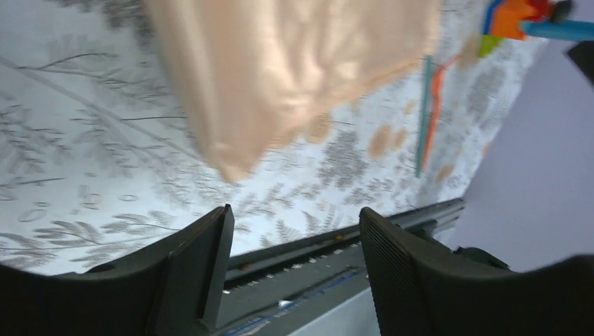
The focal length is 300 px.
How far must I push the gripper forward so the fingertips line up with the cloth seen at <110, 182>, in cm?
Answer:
approximately 1.2 centimeters
